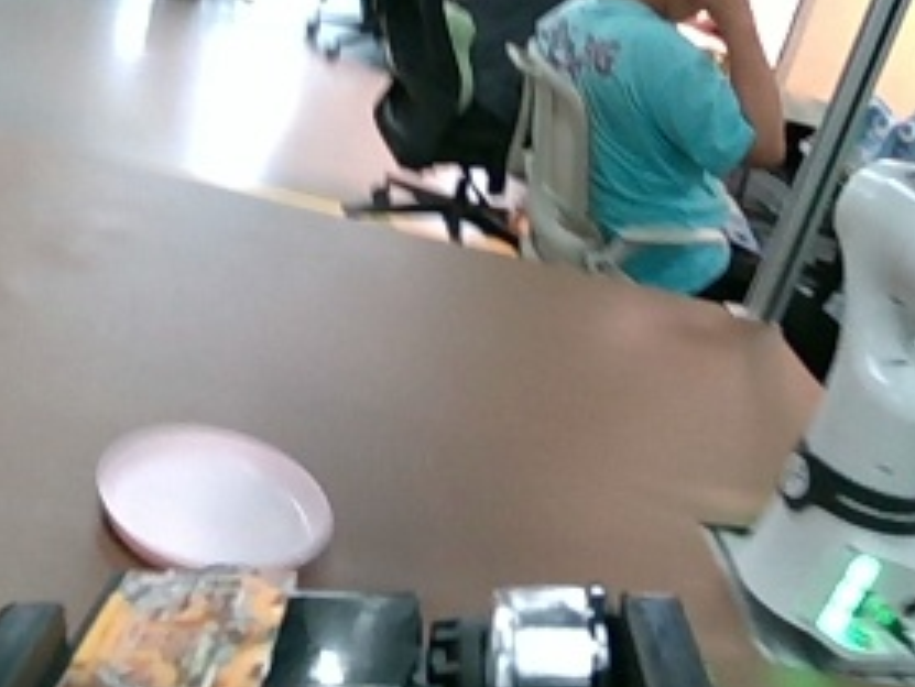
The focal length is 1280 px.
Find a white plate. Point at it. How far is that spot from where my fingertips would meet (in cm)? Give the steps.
Where the fingertips would meet: at (343, 653), depth ≈ 16.4 cm
White plate: at (196, 493), depth ≈ 103.0 cm
Forward = object depth - fingertip depth = 103.0 - 16.4 = 86.6 cm
Right of the fingertips ≈ -17.2 cm
Down from the fingertips ≈ 19.9 cm
Distance = sqrt(forward^2 + right^2 + down^2) = sqrt(86.6^2 + (-17.2)^2 + 19.9^2) = 90.5 cm
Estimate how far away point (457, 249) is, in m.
1.733
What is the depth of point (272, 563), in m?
0.975
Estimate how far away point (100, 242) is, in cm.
143.9
